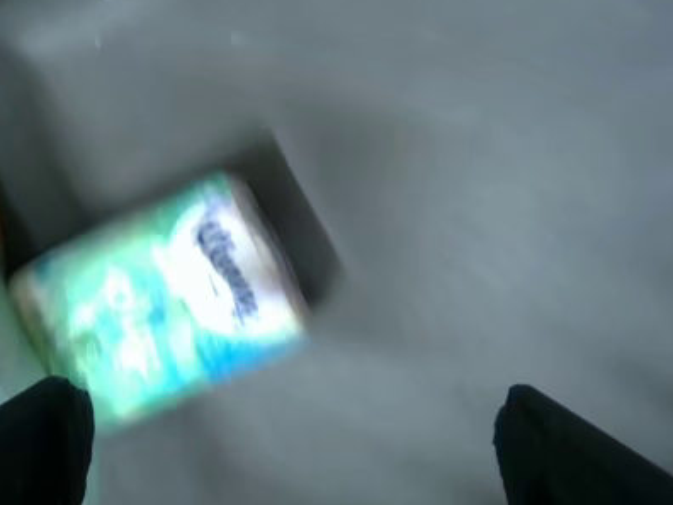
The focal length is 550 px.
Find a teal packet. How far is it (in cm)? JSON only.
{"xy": [162, 306], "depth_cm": 15.0}
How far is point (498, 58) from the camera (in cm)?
16.5
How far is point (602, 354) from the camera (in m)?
0.174
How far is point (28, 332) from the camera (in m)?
0.154
